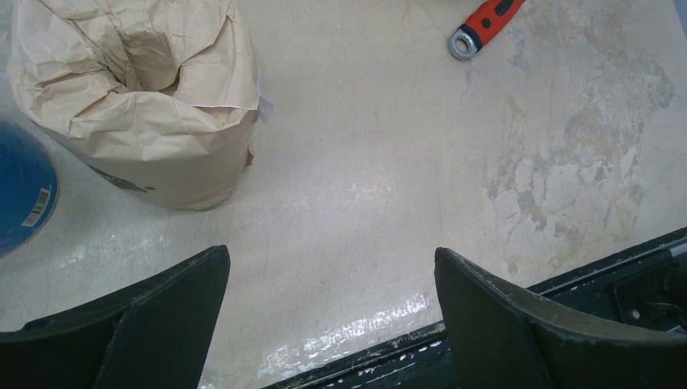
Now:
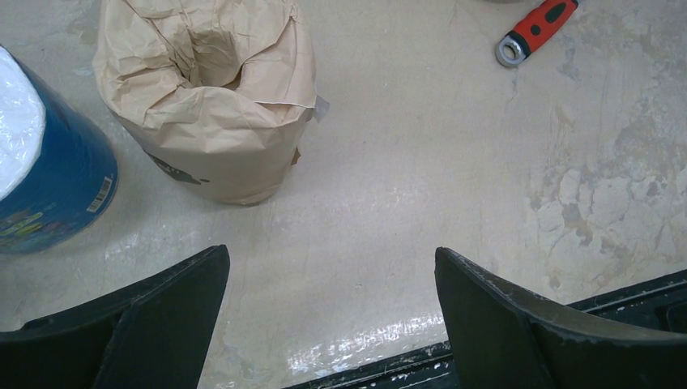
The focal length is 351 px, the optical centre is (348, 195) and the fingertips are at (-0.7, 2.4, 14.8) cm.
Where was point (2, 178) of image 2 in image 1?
out of view
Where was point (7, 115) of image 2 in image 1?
out of view
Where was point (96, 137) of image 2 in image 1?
[28, 146]
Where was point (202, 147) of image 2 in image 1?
[139, 154]
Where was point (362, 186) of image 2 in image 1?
[321, 184]
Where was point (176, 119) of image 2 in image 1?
[107, 127]
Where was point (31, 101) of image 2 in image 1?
out of view
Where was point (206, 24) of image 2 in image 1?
[138, 25]
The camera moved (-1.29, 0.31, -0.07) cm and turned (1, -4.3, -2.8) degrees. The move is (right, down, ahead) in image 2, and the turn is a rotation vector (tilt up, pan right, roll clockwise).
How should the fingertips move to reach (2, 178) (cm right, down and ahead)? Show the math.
Same point in image 1: out of view, so can't triangulate
Depth ≈ 15.5 cm
Right of the camera ≈ -15.5 cm
Down from the camera ≈ -0.8 cm
From the fingertips = (right, down, depth) - fingertips = (-15.5, -0.8, 15.5) - (-0.7, 2.4, 14.8) = (-14.8, -3.2, 0.7) cm
Between the fingers? no
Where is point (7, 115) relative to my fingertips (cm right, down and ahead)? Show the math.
Same point in image 1: out of view, so can't triangulate
Depth ≈ 15.8 cm
Right of the camera ≈ -15.5 cm
Down from the camera ≈ -3.7 cm
From the fingertips = (right, down, depth) - fingertips = (-15.5, -3.7, 15.8) - (-0.7, 2.4, 14.8) = (-14.8, -6.1, 1.0) cm
Between the fingers? no
